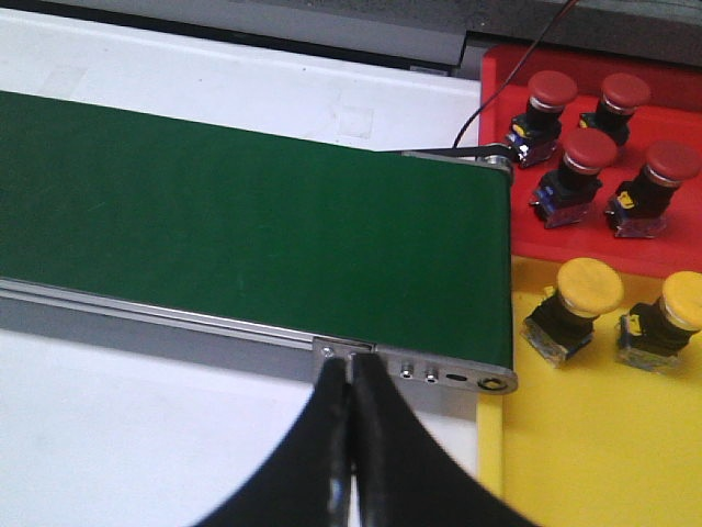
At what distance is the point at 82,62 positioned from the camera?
1.760 ft

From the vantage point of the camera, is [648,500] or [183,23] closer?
[648,500]

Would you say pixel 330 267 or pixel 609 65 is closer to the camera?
pixel 330 267

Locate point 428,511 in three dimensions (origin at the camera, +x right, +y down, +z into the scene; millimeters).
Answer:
(9, 30, 62)

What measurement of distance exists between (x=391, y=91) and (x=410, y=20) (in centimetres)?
6.6

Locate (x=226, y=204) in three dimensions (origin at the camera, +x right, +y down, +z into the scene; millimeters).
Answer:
(-83, -30, 347)

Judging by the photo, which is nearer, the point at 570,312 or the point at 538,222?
the point at 570,312

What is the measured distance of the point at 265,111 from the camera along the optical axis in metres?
0.51

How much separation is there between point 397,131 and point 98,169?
260 mm

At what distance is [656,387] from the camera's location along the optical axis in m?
0.36

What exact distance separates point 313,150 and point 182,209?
98mm

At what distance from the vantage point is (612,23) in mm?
467

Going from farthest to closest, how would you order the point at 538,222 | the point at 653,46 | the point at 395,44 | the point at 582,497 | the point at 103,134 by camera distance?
the point at 395,44 > the point at 653,46 > the point at 538,222 > the point at 103,134 > the point at 582,497

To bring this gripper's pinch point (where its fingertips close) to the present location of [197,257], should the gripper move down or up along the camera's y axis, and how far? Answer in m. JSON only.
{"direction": "up", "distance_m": 0.029}

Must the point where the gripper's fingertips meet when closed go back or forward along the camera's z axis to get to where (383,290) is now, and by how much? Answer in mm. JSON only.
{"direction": "forward", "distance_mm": 198}

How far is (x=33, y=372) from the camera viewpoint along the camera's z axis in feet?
1.14

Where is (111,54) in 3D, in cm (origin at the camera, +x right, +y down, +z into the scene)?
(-24.5, -19.9, 54.6)

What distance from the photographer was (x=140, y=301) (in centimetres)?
30.4

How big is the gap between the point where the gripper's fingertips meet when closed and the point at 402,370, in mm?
186

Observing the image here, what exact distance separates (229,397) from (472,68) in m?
0.40

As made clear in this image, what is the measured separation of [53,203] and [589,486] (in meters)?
0.37

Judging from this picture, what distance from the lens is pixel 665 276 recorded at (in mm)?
373

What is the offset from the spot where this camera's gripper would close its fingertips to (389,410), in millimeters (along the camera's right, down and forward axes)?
(5, -6, -29)

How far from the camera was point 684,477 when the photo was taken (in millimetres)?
323

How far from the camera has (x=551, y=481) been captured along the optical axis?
1.050 ft

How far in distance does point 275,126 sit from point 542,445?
1.122 ft

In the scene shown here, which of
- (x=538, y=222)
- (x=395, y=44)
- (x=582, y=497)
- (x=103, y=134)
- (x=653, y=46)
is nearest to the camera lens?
(x=582, y=497)
